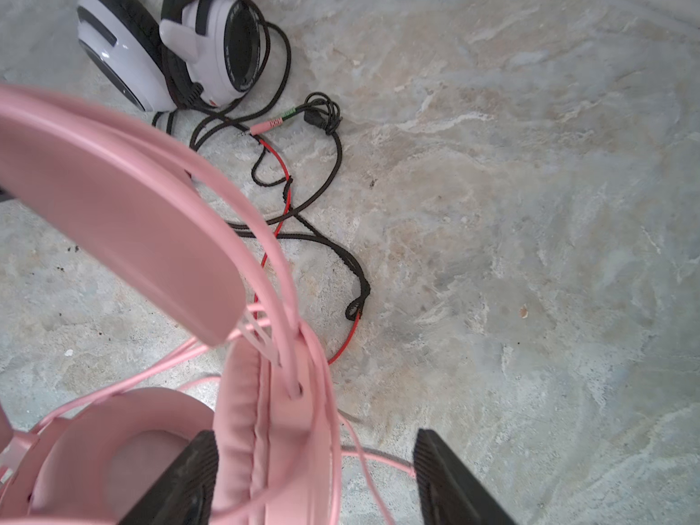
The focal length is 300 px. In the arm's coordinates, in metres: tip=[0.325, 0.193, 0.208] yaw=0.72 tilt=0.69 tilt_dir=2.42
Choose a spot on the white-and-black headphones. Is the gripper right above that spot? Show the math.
White-and-black headphones: pixel (185, 62)
Spot straight below the gripper: (315, 429)
Offset right in the picture: about -0.118 m
Offset up in the picture: about 0.250 m
Picture right, in the arm's axes = (cos(yaw), sin(yaw)) = (cos(0.72), sin(0.72)) = (0.752, 0.659)
Picture up, in the arm's axes = (-sin(yaw), cos(yaw)) = (-0.659, 0.752)
Move = offset right * picture right + offset up * picture up = -0.118 * (0.752, 0.659) + 0.250 * (-0.659, 0.752) = (-0.253, 0.110) m
Goal = tip + move = (0.325, 0.193) + (-0.253, 0.110) = (0.072, 0.303) m
Distance to move = sqrt((-0.253)^2 + 0.110^2) = 0.276 m
Lined up (within 0.02 m)? 0.276 >= 0.02, so no
